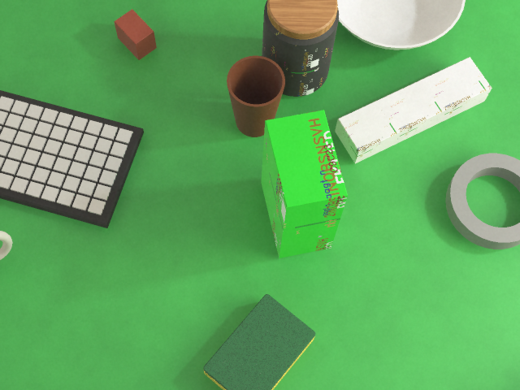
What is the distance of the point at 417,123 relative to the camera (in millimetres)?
1006

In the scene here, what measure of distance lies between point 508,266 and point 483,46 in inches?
11.64

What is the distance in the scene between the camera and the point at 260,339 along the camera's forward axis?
91.2 centimetres

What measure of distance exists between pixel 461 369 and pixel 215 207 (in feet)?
1.094

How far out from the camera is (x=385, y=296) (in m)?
0.961

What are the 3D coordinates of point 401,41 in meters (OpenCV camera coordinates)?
(0.181, -0.197, 1.080)

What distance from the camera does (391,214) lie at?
0.999 m

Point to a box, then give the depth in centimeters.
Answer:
(301, 183), 83.4 centimeters

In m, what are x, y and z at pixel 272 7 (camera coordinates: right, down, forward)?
(0.014, -0.207, 0.935)

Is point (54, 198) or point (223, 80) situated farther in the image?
point (223, 80)

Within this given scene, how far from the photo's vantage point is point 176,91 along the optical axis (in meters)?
1.054

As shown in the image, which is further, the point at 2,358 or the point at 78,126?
the point at 78,126

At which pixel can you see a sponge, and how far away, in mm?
[260,348], 908 mm

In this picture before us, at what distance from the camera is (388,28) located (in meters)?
1.092

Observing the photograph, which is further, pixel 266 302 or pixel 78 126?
pixel 78 126

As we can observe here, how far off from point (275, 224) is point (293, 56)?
0.193 m

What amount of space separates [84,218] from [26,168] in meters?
0.093

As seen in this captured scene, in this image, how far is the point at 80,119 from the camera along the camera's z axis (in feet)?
3.336

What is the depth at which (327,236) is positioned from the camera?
93.6cm
